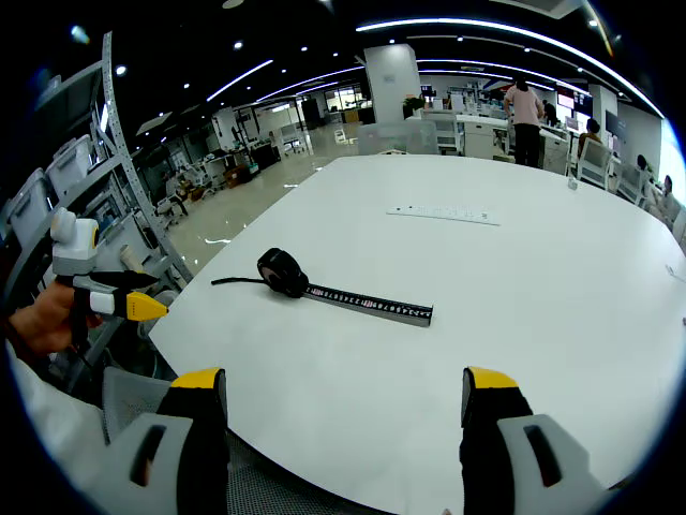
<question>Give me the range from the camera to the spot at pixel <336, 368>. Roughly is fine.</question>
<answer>The camera is 11 inches from the spot at pixel <336, 368>.</answer>
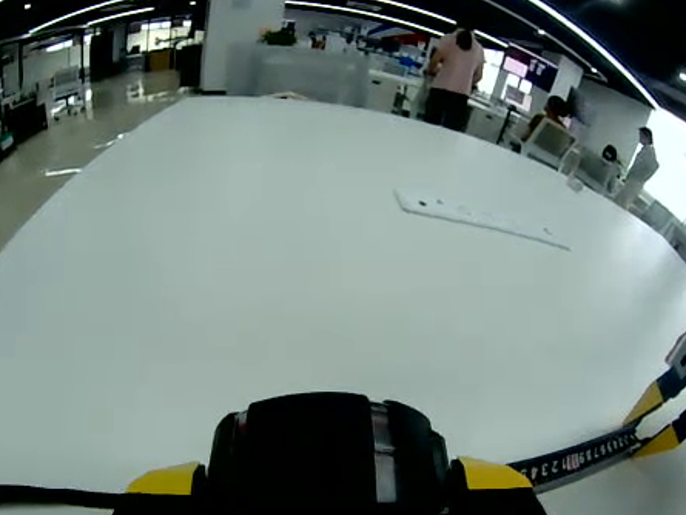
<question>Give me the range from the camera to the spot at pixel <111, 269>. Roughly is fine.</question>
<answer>The camera is 9 inches from the spot at pixel <111, 269>.</answer>
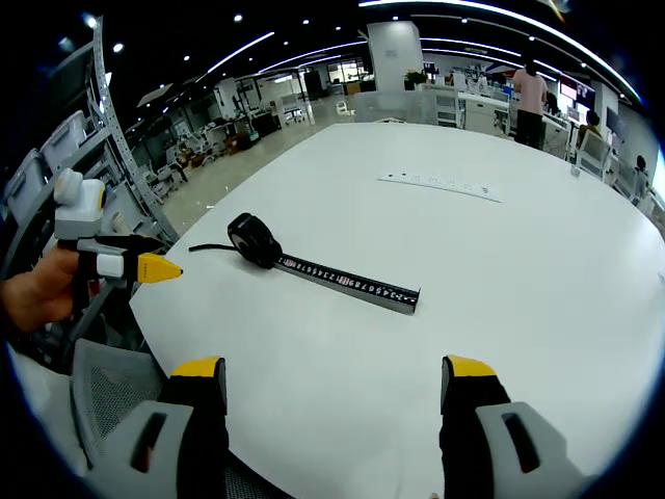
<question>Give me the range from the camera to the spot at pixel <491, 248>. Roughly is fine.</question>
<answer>The camera is 12 inches from the spot at pixel <491, 248>.</answer>
